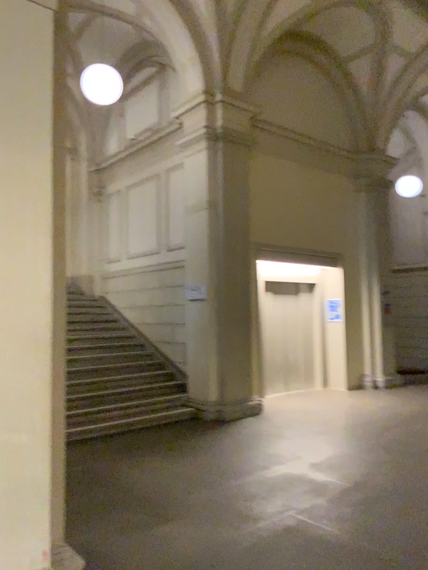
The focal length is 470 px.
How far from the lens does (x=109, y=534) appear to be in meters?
3.20

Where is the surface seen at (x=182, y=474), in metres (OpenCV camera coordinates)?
(-0.29, 1.76, 4.34)

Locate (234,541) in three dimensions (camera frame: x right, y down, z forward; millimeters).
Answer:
(125, 1688, 3094)

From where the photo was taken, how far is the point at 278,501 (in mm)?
3758

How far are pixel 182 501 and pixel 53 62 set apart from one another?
3216mm

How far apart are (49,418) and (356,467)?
128 inches

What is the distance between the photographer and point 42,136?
2414mm

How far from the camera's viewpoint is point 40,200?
2381 mm

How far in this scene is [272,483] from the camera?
413cm

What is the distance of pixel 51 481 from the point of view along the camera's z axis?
2.35 m

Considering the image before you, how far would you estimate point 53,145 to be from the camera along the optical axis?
244cm

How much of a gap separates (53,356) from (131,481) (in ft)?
7.51

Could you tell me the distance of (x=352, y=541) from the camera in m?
3.10

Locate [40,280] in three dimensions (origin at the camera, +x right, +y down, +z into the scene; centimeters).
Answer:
(-87, -1, 236)

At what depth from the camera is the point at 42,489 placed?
91.3 inches
